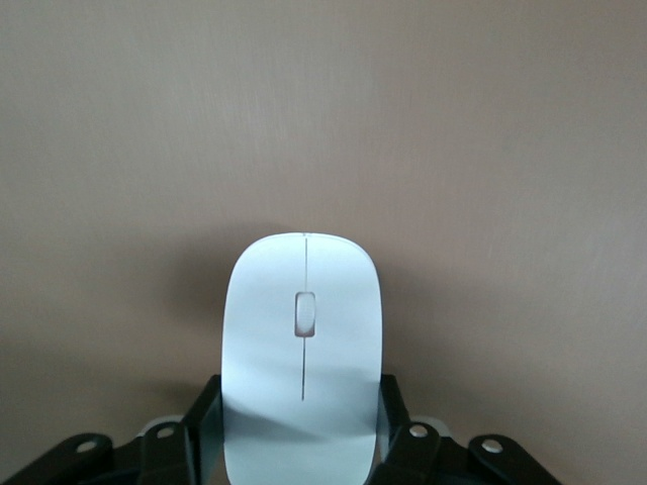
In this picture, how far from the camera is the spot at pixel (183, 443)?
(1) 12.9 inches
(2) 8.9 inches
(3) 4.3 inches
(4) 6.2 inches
3
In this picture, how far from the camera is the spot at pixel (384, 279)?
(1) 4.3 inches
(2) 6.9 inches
2
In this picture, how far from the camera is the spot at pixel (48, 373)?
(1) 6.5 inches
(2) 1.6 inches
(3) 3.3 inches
1
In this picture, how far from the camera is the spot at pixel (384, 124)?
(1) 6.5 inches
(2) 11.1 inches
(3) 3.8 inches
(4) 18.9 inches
1
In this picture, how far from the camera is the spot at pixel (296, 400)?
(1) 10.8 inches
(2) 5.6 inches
2
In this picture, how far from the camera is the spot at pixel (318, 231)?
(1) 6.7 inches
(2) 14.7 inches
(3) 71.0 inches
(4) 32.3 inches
1
